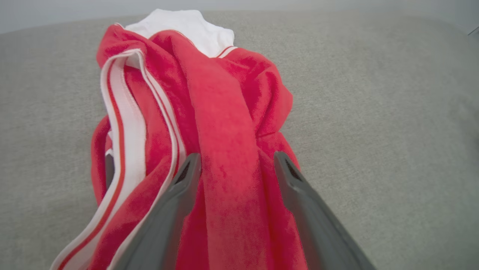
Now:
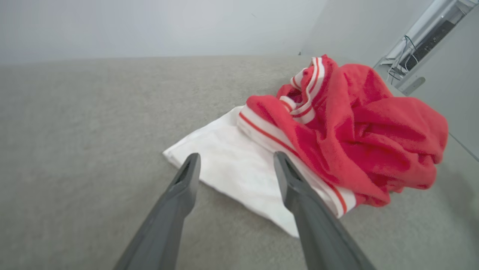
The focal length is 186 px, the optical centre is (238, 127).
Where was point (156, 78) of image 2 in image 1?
[278, 34]
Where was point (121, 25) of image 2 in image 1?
out of view
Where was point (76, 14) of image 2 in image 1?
out of view
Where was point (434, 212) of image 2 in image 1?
out of view
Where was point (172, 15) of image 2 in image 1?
out of view
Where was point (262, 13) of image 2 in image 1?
out of view
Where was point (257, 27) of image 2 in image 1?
out of view
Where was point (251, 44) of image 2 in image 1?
out of view
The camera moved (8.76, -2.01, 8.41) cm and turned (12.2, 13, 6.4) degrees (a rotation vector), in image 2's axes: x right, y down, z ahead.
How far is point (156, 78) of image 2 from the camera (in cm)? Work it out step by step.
Match in image 1: (278, 34)
Lens distortion: small
With the camera's turn undone = (278, 34) rotated by (-12.2, -13, -6.4) degrees = (226, 79)
Shift in x = 226 − 156 = 70 px
Pixels from centre = 226 − 238 = -12 px
Depth = (focal length × move right − pixels from centre × move ahead) / shift = (186 × 8.76 − (-12) × 8.41) / 70 = (1629.36 − (-100.92)) / 70 = 1730.28 / 70 = 24.7 cm
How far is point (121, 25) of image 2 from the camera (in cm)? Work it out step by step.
Match in image 1: out of view, so can't triangulate
Depth by eye ≈ 32.6 cm
